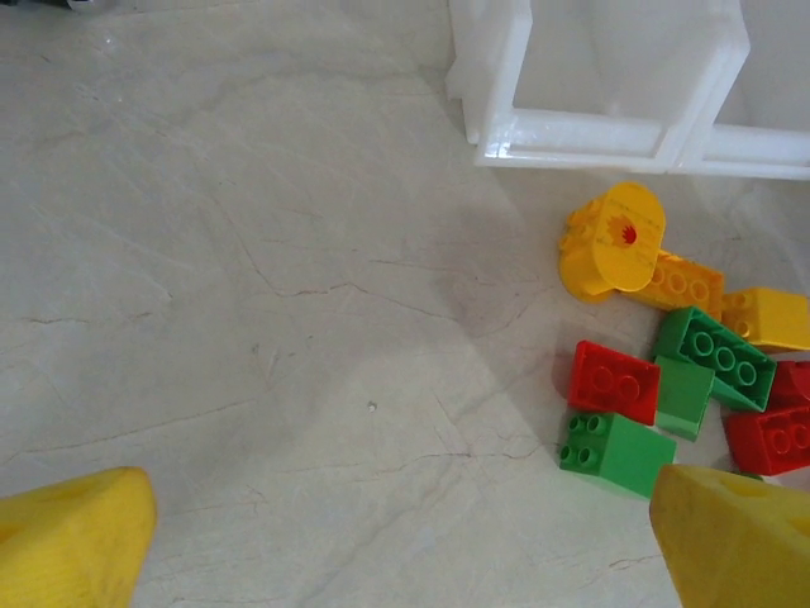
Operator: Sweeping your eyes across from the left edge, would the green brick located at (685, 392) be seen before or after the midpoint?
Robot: after
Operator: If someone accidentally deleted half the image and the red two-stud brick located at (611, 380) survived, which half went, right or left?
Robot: left
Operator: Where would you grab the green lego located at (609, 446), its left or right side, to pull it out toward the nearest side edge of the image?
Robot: right
